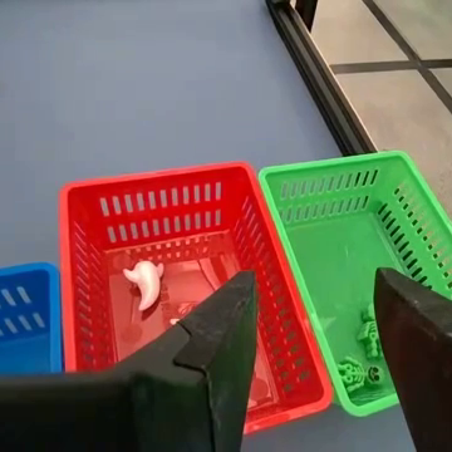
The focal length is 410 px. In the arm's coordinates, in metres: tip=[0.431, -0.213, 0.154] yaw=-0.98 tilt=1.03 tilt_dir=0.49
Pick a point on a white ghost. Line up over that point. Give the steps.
White ghost: pixel (143, 275)
Going straight down, the gripper lands at: (247, 424)
Error right in the image: about -0.070 m
Error up in the image: about 0.078 m
Image right, in the arm's axes = (cos(yaw), sin(yaw)) = (cos(-0.98), sin(-0.98)) = (0.557, -0.830)
Image up, in the arm's axes = (-sin(yaw), cos(yaw)) = (0.830, 0.557)
Move = error right * image right + error up * image up = -0.070 * (0.557, -0.830) + 0.078 * (0.830, 0.557) = (0.026, 0.102) m
Goal = tip + move = (0.431, -0.213) + (0.026, 0.102) = (0.457, -0.111) m
Distance to move = sqrt(0.026^2 + 0.102^2) = 0.105 m
Already lined up (within 0.02 m)? 0.105 >= 0.02, so no
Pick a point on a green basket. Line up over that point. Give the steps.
Green basket: pixel (360, 220)
Going straight down, the gripper lands at: (247, 424)
Error right in the image: about 0.081 m
Error up in the image: about 0.149 m
Image right, in the arm's axes = (cos(yaw), sin(yaw)) = (cos(-0.98), sin(-0.98)) = (0.557, -0.830)
Image up, in the arm's axes = (-sin(yaw), cos(yaw)) = (0.830, 0.557)
Move = error right * image right + error up * image up = 0.081 * (0.557, -0.830) + 0.149 * (0.830, 0.557) = (0.169, 0.016) m
Goal = tip + move = (0.431, -0.213) + (0.169, 0.016) = (0.600, -0.197) m
Distance to move = sqrt(0.169^2 + 0.016^2) = 0.170 m
Already lined up (within 0.02 m)? 0.170 >= 0.02, so no
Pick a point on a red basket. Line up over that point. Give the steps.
Red basket: pixel (182, 219)
Going straight down, the gripper lands at: (247, 424)
Error right in the image: about -0.052 m
Error up in the image: about 0.120 m
Image right, in the arm's axes = (cos(yaw), sin(yaw)) = (cos(-0.98), sin(-0.98)) = (0.557, -0.830)
Image up, in the arm's axes = (-sin(yaw), cos(yaw)) = (0.830, 0.557)
Move = error right * image right + error up * image up = -0.052 * (0.557, -0.830) + 0.120 * (0.830, 0.557) = (0.071, 0.110) m
Goal = tip + move = (0.431, -0.213) + (0.071, 0.110) = (0.502, -0.103) m
Distance to move = sqrt(0.071^2 + 0.110^2) = 0.131 m
Already lined up (within 0.02 m)? 0.131 >= 0.02, so no
